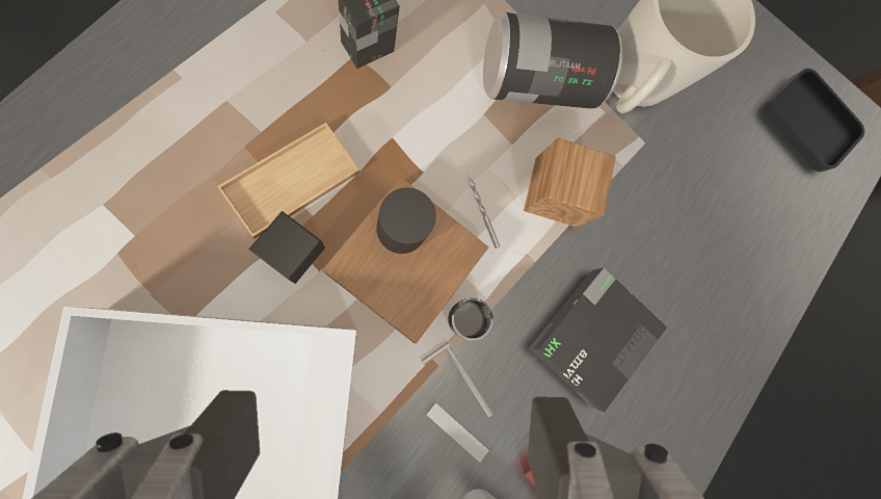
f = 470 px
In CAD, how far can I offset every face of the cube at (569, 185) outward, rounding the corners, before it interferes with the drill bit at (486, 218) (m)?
0.04 m

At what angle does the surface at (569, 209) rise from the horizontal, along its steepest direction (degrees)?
89°

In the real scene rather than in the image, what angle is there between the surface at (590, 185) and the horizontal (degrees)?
0°

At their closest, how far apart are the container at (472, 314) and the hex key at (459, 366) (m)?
0.01 m

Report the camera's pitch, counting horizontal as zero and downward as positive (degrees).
77°

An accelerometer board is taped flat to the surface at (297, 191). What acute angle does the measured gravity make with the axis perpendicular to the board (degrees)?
0°

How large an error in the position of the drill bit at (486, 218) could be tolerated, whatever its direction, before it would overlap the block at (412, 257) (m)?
0.01 m

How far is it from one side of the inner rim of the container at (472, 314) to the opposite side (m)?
0.03 m

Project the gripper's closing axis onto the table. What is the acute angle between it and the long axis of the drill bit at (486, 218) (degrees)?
67°

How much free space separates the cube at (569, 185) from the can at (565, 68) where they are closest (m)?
0.04 m

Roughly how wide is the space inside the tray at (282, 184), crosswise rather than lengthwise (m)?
0.05 m

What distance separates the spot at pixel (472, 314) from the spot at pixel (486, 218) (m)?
0.09 m

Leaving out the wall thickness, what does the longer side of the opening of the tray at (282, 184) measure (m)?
0.10 m

